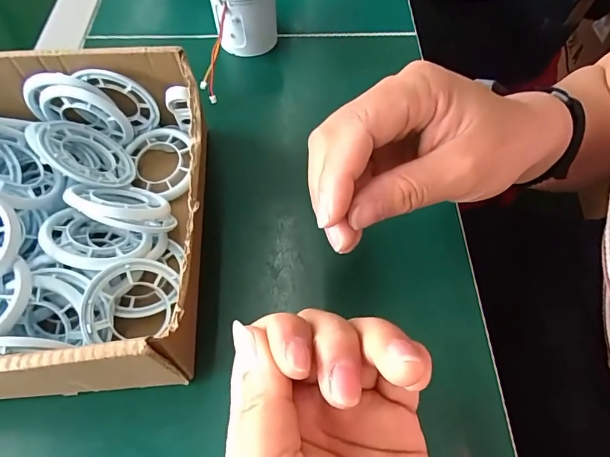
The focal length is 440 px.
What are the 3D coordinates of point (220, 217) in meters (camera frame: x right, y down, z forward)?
(-0.057, -0.007, 0.301)

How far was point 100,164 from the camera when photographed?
1.014 ft

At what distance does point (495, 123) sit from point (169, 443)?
0.746ft

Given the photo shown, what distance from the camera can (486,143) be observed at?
0.20m

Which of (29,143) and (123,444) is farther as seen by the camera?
(29,143)

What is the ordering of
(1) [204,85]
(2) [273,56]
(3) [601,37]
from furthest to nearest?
(3) [601,37], (2) [273,56], (1) [204,85]

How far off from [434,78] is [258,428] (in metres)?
0.16

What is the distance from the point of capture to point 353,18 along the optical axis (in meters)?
0.74

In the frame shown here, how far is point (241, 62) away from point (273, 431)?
32.1cm

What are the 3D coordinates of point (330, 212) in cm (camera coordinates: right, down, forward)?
(1.1, -0.7, 18.5)

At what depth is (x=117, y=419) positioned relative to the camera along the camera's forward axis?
231mm

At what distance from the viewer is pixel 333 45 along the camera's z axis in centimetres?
40.5

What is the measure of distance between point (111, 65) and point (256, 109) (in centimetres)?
11.9

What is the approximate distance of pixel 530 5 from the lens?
64.2cm

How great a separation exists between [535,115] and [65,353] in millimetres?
249

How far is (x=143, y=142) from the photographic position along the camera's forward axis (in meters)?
0.32

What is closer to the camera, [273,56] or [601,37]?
[273,56]

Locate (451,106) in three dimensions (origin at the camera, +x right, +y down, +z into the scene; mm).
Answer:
(67, -55, 198)

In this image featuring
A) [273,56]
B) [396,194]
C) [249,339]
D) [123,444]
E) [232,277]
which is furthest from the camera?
[273,56]

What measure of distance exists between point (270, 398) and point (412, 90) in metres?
0.14

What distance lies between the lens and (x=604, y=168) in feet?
1.12

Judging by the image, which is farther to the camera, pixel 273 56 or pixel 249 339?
pixel 273 56

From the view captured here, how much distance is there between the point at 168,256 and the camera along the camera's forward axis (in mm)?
278
